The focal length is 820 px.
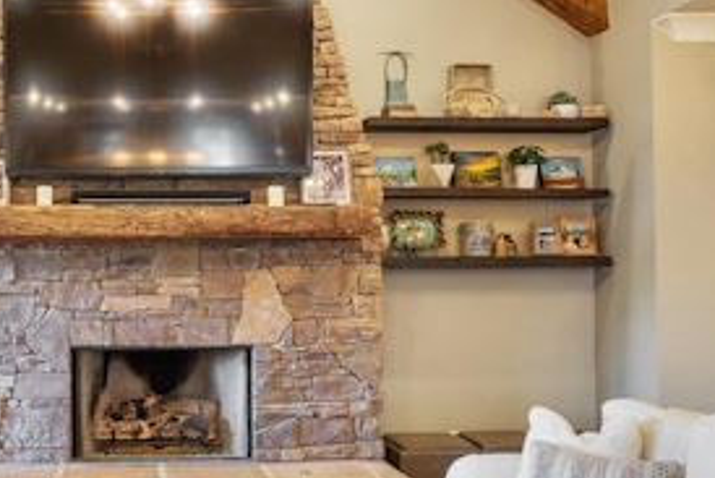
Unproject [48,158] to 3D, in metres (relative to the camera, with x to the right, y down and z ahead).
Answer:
(-1.52, -0.41, 3.86)

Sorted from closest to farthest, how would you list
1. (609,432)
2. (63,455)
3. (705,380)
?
(609,432)
(63,455)
(705,380)

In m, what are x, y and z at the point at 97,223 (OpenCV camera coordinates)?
(-1.24, -0.08, 3.77)

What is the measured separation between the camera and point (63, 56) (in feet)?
12.8

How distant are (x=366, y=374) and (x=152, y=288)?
46.5 inches

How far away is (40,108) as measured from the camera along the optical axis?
387 centimetres

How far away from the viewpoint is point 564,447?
2912 millimetres

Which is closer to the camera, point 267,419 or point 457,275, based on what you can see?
point 267,419

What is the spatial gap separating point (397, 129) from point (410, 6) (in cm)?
76

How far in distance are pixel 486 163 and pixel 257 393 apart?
2.00 m

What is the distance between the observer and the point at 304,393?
13.8 ft

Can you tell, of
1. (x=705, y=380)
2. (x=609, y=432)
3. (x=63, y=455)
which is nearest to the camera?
(x=609, y=432)

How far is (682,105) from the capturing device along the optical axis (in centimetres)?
484

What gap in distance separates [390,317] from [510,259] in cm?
74

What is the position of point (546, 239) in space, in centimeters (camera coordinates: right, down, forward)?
(106, 1, 521)

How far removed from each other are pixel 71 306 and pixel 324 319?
1295mm

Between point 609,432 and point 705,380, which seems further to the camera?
point 705,380

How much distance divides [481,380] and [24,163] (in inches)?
116

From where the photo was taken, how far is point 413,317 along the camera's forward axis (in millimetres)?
5092

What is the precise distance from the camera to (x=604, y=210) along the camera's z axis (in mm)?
5290

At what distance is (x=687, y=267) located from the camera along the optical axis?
4804mm

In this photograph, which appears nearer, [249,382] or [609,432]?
[609,432]

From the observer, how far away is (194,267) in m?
4.12
